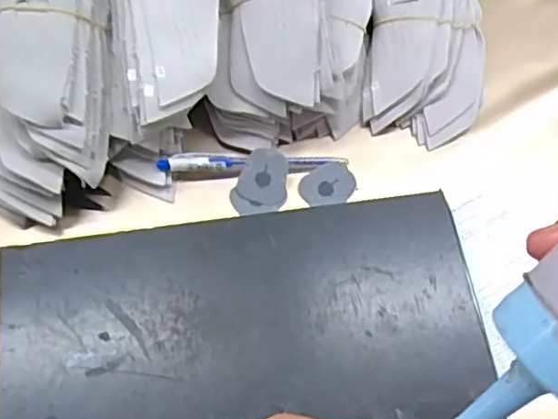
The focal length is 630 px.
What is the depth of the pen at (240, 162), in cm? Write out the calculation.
Edges: (155, 163), (348, 162)
Actual size across the line of sight ~ 14.1 cm
Size in the image = sqrt((348 - 155)**2 + (163 - 162)**2) = 193 px
Distance from the camera = focal length * actual size / size in the image = 630 * 14.1 / 193 = 46.0 cm
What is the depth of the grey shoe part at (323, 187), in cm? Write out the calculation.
Edges: (298, 185), (356, 185)
Actual size across the line of sight ~ 4.2 cm
Size in the image = 356 - 298 = 58 px
Distance from the camera = focal length * actual size / size in the image = 630 * 4.2 / 58 = 45.6 cm
